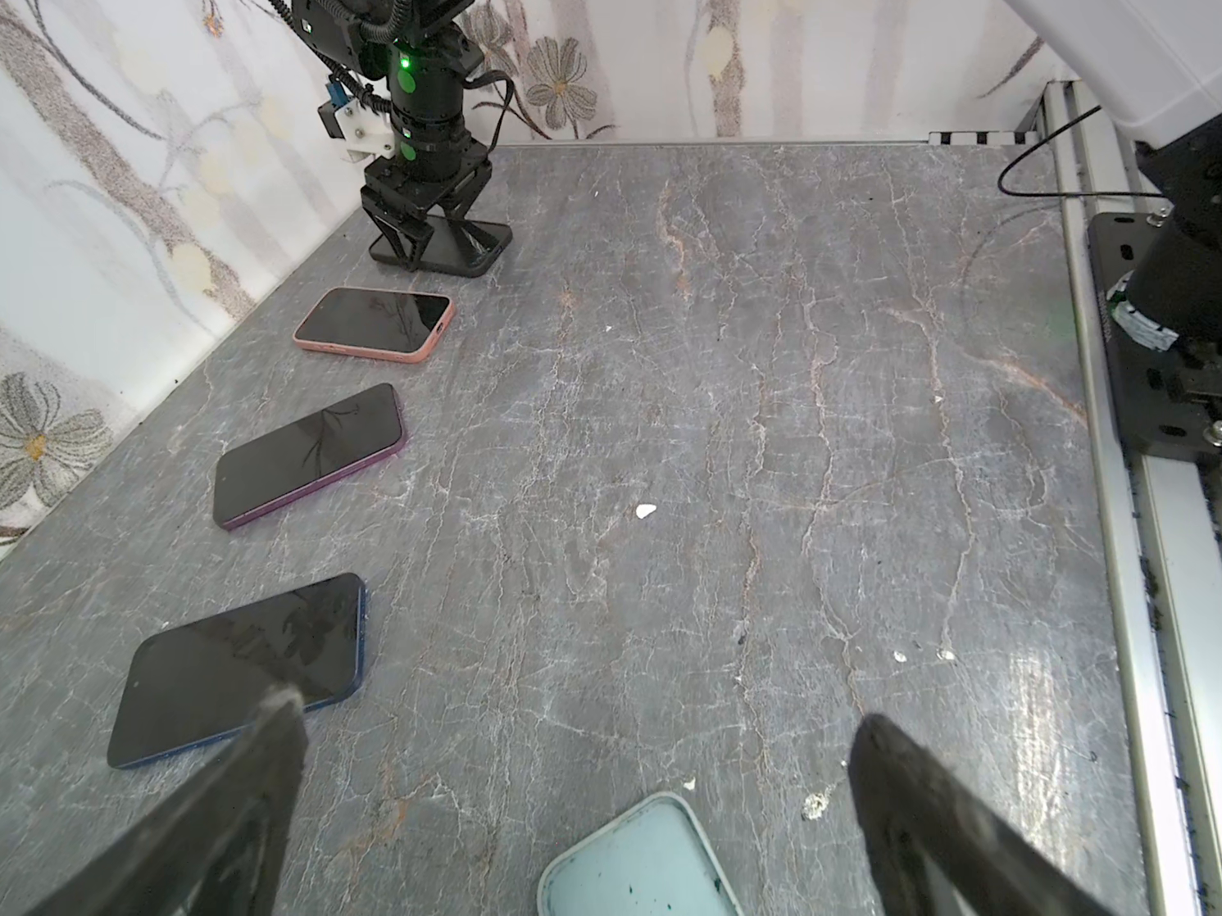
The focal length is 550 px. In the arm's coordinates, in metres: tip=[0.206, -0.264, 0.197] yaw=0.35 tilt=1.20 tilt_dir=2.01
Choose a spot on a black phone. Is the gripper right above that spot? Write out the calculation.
Black phone: pixel (210, 664)
Spot straight below the gripper: (669, 856)
Gap right in the picture ~ -0.261 m
Gap up in the picture ~ 0.091 m
Picture right, in the arm's axes = (cos(yaw), sin(yaw)) = (cos(0.35), sin(0.35)) = (0.939, 0.343)
Picture up, in the arm's axes = (-sin(yaw), cos(yaw)) = (-0.343, 0.939)
Move = gap right * picture right + gap up * picture up = -0.261 * (0.939, 0.343) + 0.091 * (-0.343, 0.939) = (-0.276, -0.004) m
Target = tip + move = (0.206, -0.264) + (-0.276, -0.004) = (-0.070, -0.268) m
Length of the move = sqrt((-0.276)**2 + (-0.004)**2) = 0.276 m
Lined up (within 0.02 m)? 0.276 >= 0.02, so no
